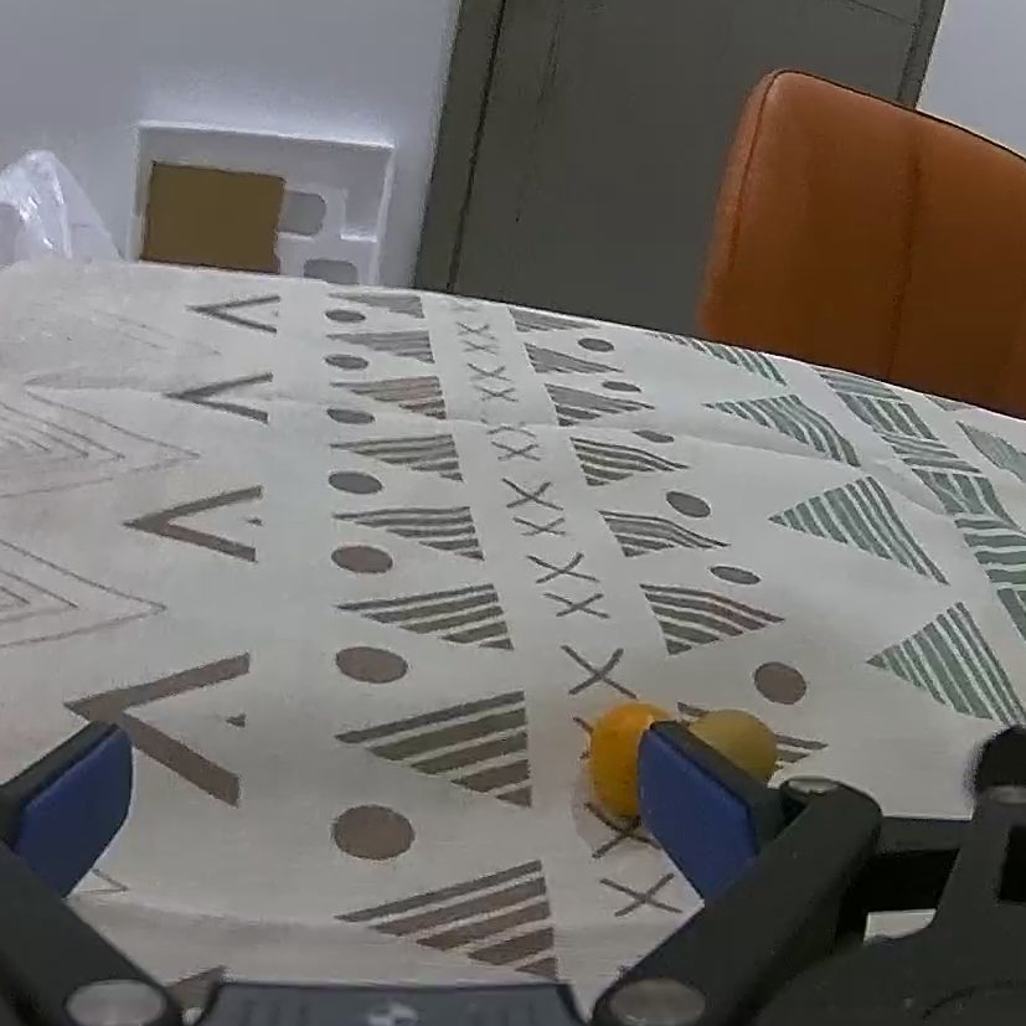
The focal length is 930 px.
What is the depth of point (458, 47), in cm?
144.5
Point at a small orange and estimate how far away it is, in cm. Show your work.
Location: (614, 737)
Edge pixels: (602, 807), (636, 702)
Size in the image = sqrt((636 - 602)^2 + (807 - 702)^2) = 110 px
Physical size ≈ 2.8 cm
Depth = focal length * physical size / size in the image = 930 * 2.8 / 110 = 23.7 cm
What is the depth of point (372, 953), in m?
0.180
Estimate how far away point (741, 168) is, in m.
0.625
